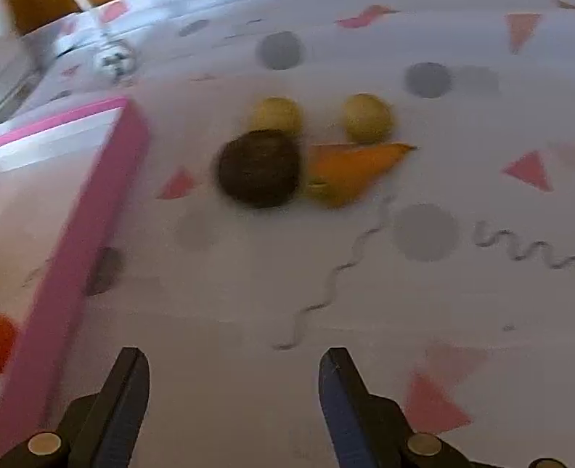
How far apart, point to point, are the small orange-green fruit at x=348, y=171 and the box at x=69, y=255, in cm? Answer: Approximately 13.4 centimetres.
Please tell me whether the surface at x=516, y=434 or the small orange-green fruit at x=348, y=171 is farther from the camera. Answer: The small orange-green fruit at x=348, y=171.
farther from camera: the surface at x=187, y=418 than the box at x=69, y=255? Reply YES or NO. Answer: NO.
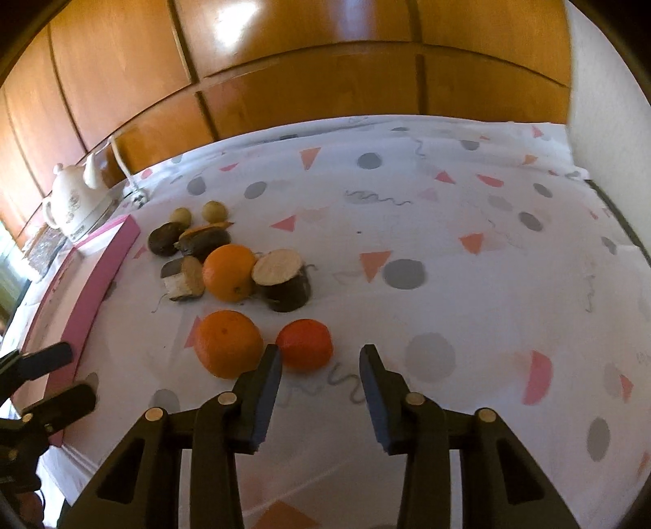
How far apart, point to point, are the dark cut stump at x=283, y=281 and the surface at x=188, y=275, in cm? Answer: Approximately 8.1 centimetres.
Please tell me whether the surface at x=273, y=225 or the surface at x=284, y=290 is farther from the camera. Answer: The surface at x=273, y=225.
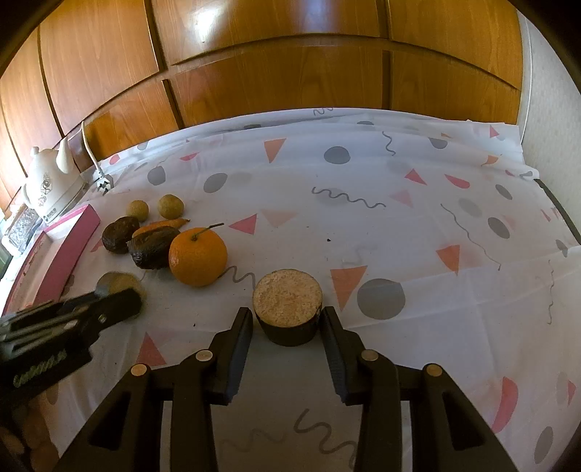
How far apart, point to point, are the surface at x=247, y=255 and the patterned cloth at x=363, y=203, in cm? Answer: Approximately 10.8 centimetres.
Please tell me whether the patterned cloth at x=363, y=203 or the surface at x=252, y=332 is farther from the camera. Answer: The patterned cloth at x=363, y=203.
